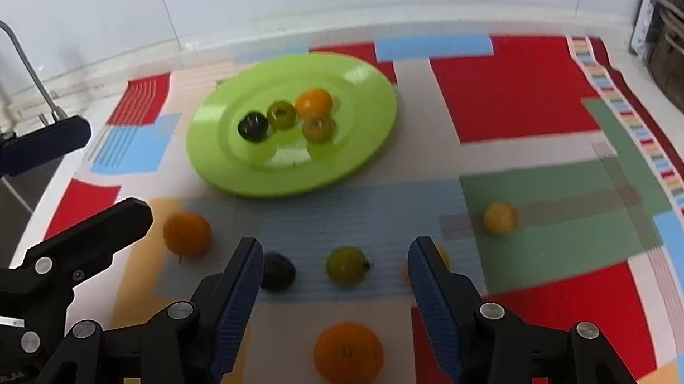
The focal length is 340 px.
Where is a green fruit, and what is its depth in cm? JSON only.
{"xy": [346, 265], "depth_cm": 21.5}
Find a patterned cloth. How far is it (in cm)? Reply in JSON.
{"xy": [526, 97], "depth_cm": 34.0}
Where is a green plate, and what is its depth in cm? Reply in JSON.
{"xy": [363, 87], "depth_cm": 36.2}
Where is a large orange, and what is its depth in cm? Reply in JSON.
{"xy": [348, 353], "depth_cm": 16.4}
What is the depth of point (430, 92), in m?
0.364
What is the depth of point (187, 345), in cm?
6.7
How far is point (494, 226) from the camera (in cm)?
22.6
